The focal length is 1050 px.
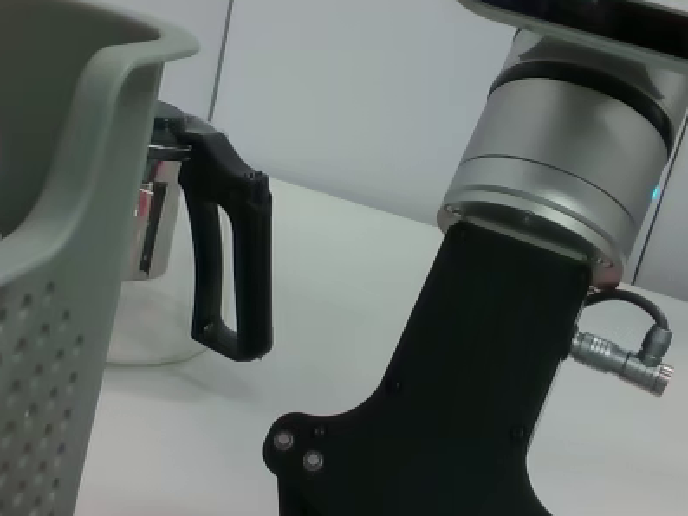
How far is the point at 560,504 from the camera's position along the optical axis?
0.49m

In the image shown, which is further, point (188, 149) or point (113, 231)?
point (188, 149)

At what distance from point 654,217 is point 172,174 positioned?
48.2 cm

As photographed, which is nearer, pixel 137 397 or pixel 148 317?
pixel 137 397

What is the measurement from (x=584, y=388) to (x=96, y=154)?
0.45m

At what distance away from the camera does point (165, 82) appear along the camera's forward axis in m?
0.90

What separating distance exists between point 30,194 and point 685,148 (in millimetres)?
631

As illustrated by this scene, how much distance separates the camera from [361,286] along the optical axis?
0.70 m

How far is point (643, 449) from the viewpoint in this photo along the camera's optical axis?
0.56 metres

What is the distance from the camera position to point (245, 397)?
51.4 centimetres

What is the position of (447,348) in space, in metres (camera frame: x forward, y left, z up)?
(0.280, -0.027, -0.024)

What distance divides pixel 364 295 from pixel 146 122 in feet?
1.42

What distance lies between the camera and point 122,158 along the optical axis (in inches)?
9.65

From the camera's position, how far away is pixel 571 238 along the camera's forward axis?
275mm

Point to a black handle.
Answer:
[227, 262]

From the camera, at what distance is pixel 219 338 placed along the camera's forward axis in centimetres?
50.6

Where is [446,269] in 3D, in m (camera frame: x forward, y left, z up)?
(0.283, -0.027, -0.003)
